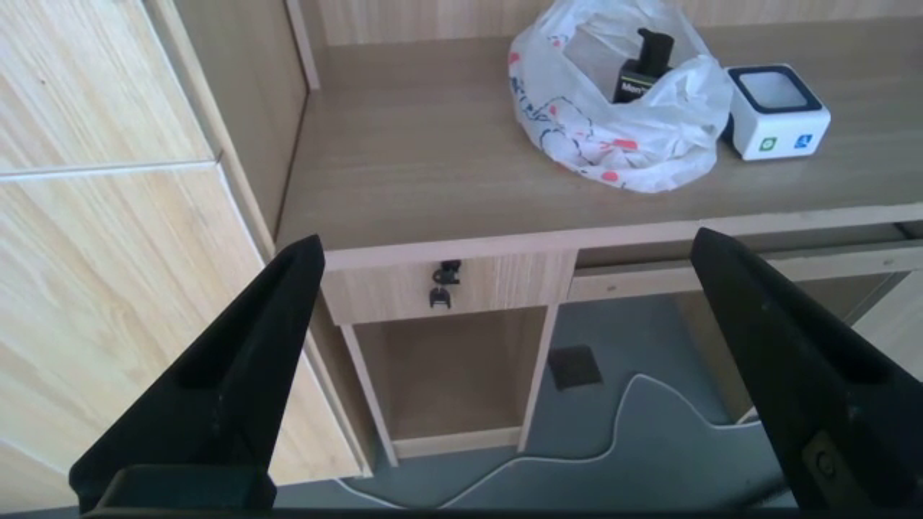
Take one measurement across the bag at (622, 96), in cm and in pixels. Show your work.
Actual size ≈ 23.9 cm
Edges: (514, 96), (730, 96)
Apparent size = 730 - 514 = 216 px
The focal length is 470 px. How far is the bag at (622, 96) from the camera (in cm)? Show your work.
Depth = focal length · actual size / apparent size = 470 · 23.9 / 216 = 52.0 cm
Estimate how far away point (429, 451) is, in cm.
101.9
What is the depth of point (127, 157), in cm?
37.3
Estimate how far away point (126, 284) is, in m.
0.48
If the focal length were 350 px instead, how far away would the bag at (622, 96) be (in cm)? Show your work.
Depth = focal length · actual size / apparent size = 350 · 23.9 / 216 = 38.7 cm
